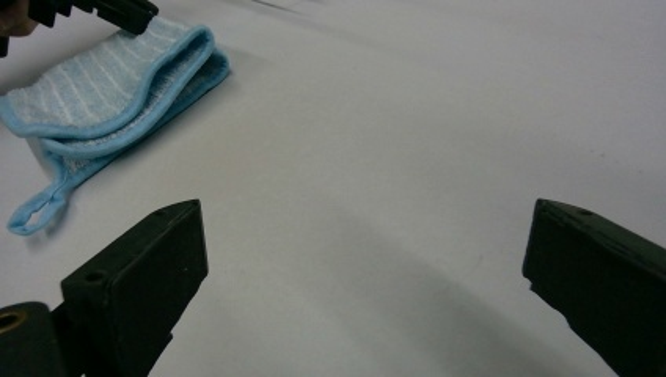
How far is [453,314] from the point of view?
0.433 feet

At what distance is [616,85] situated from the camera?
18.2 centimetres

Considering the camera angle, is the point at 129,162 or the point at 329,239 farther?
the point at 129,162

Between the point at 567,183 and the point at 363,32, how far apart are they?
0.182 metres

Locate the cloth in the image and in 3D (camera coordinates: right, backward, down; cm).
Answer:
[118,87], at (-15.4, -24.5, -7.3)

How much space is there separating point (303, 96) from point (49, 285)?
0.183 m

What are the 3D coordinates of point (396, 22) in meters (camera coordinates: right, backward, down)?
(0.050, -0.264, -0.128)

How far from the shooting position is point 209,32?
24.1cm

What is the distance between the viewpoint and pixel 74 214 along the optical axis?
0.211 meters

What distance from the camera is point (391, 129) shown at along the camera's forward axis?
19.8cm

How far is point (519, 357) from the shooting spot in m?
0.119

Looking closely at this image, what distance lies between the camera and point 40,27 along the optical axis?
42.9 centimetres

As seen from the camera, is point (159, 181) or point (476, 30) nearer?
point (159, 181)

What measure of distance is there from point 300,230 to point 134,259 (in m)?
0.108

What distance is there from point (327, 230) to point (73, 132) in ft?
0.565

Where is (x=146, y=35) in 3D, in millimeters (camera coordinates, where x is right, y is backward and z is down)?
(-151, -275, -124)

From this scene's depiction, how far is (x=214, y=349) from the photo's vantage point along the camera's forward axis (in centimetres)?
14.4

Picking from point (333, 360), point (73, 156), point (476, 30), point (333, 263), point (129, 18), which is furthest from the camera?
point (129, 18)
